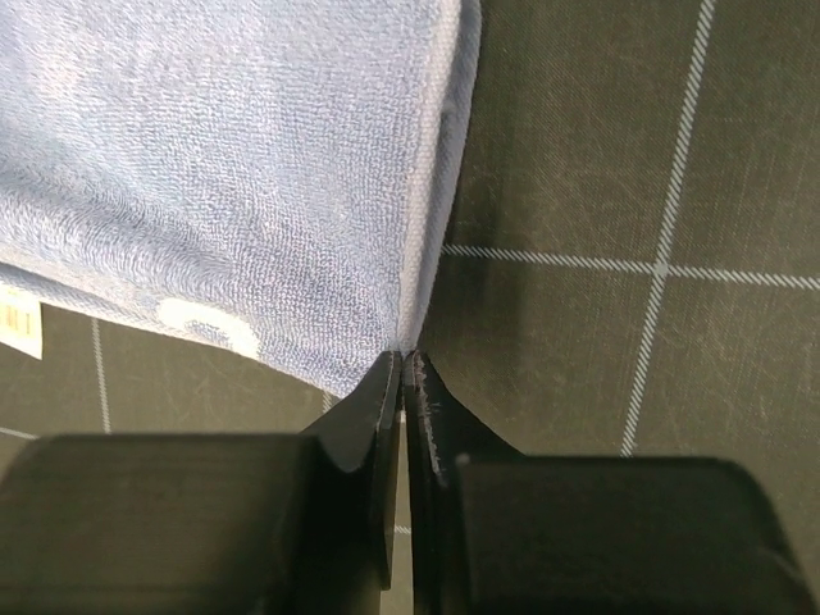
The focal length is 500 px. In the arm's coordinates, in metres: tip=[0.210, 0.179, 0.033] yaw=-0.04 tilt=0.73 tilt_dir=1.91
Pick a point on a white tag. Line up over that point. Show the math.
White tag: at (21, 320)
Spot straight below the gripper: (424, 347)
Error right in the picture: about -0.188 m
Error up in the picture: about -0.006 m (measured in the arm's xy plane; from this camera angle, the point appears above the landing spot)
Picture right, in the arm's axes = (cos(yaw), sin(yaw)) = (cos(-0.04), sin(-0.04)) = (0.999, -0.040)
Picture up, in the arm's axes = (-sin(yaw), cos(yaw)) = (0.040, 0.999)
Move = error right * picture right + error up * picture up = -0.188 * (0.999, -0.040) + (-0.006) * (0.040, 0.999) = (-0.188, 0.002) m
Target = tip + move = (0.210, 0.179) + (-0.188, 0.002) = (0.022, 0.181) m
Distance to move = sqrt((-0.188)^2 + 0.002^2) = 0.188 m
Lined up to begin with (within 0.02 m)? 0.188 >= 0.02, so no
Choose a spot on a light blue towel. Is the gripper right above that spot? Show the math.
Light blue towel: at (228, 172)
Spot straight below the gripper: (424, 347)
Error right in the picture: about -0.061 m
Error up in the picture: about 0.057 m
Picture right, in the arm's axes = (cos(yaw), sin(yaw)) = (cos(-0.04), sin(-0.04)) = (0.999, -0.040)
Picture up, in the arm's axes = (-sin(yaw), cos(yaw)) = (0.040, 0.999)
Move = error right * picture right + error up * picture up = -0.061 * (0.999, -0.040) + 0.057 * (0.040, 0.999) = (-0.059, 0.059) m
Target = tip + move = (0.210, 0.179) + (-0.059, 0.059) = (0.151, 0.238) m
Distance to move = sqrt((-0.059)^2 + 0.059^2) = 0.083 m
Lined up (within 0.02 m)? 0.083 >= 0.02, so no
